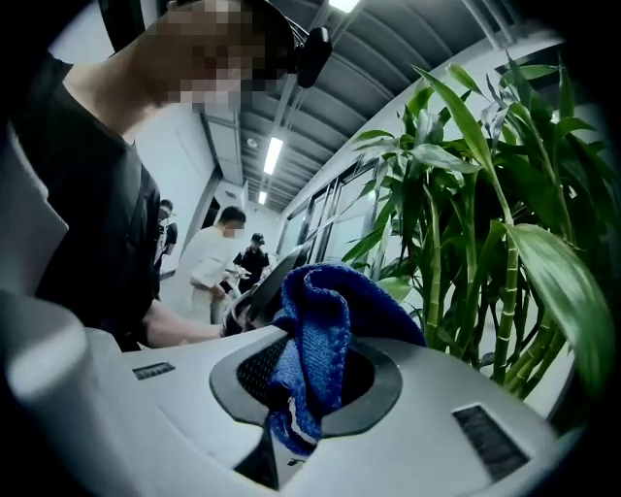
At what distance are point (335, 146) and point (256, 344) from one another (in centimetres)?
301.2

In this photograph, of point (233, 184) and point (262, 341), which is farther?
point (233, 184)

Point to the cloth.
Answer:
(325,330)

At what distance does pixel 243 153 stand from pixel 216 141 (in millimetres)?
896

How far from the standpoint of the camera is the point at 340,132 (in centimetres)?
201.8

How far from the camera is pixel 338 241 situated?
1627mm

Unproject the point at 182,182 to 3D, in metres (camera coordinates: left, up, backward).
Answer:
(2.730, 1.378, -2.430)

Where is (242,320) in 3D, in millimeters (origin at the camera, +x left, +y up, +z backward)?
(81, -88, -155)

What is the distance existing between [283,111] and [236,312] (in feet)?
9.026

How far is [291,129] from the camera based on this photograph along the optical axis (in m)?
2.203

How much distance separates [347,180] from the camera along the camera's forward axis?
5.936 ft

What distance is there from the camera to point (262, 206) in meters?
5.421

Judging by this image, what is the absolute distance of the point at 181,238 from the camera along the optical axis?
10.276 feet

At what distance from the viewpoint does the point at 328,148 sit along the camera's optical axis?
2.454 metres

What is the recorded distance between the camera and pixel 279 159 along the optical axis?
315.3cm

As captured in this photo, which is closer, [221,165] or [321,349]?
[321,349]

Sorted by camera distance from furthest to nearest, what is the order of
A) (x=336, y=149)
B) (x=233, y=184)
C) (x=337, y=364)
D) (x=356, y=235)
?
(x=233, y=184) → (x=336, y=149) → (x=356, y=235) → (x=337, y=364)

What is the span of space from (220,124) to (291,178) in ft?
7.418
